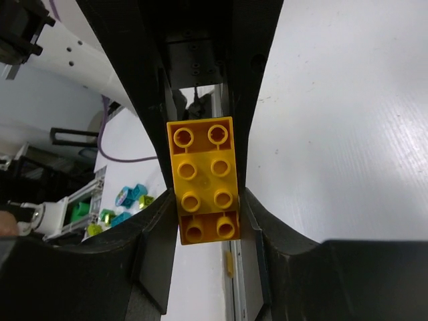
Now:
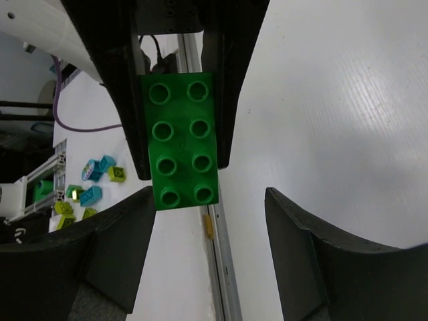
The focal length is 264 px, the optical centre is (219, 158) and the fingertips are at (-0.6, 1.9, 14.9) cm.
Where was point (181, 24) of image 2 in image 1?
[205, 79]
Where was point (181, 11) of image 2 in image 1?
[204, 70]
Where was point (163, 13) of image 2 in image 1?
[190, 72]
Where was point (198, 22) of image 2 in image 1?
[219, 76]
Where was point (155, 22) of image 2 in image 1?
[185, 79]
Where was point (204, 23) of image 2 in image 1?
[221, 76]
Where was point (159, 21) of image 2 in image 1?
[188, 78]
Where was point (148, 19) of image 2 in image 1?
[180, 77]
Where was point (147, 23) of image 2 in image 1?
[179, 79]
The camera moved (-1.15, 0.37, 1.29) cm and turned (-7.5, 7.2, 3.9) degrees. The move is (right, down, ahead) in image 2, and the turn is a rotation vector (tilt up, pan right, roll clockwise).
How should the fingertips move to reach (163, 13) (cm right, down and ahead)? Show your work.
In image 1: (190, 72)
Lens distortion: small
Corrected for the turn = (190, 72) rotated by (7.5, -7.2, -3.9) degrees = (146, 33)
Parallax in y = 33 - 13 = 20 px
Pixels from centre = 33 - 158 = -125 px
Depth = (focal length * move down - pixels from centre * move ahead) / parallax = (264 * 0.37 - (-125) * 1.29) / 20 = (97.68 - (-161.25)) / 20 = 258.93 / 20 = 12.9 cm
Right of the camera = (x - centre x) * depth / focal length = (163 - 219) * 12.9 / 264 = -2.7 cm
Down from the camera = (y - centre y) * depth / focal length = (13 - 158) * 12.9 / 264 = -7.1 cm
Offset = (right, down, depth) - fingertips = (-2.7, -7.1, 12.9) - (-0.6, 1.9, 14.9) = (-2.1, -9.0, -2.0) cm
If I closed now, would that point be between the fingertips? no
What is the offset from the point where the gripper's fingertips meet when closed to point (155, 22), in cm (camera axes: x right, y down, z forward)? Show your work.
In image 1: (185, 79)
Lens distortion: small, but the shift is too small to rely on once the turn is undone
Estimated depth ≈ 13.7 cm
Right of the camera ≈ -3.4 cm
Down from the camera ≈ -7.2 cm
Offset = (right, down, depth) - fingertips = (-3.4, -7.2, 13.7) - (-0.6, 1.9, 14.9) = (-2.8, -9.1, -1.2) cm
If I closed now, would that point be between the fingertips? no
